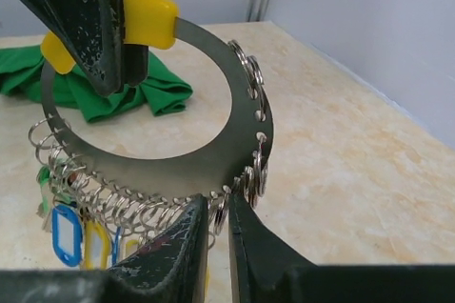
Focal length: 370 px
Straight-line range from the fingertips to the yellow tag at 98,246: 10.3 cm.
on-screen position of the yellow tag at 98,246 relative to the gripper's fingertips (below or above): Below.
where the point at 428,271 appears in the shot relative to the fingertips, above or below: Below.
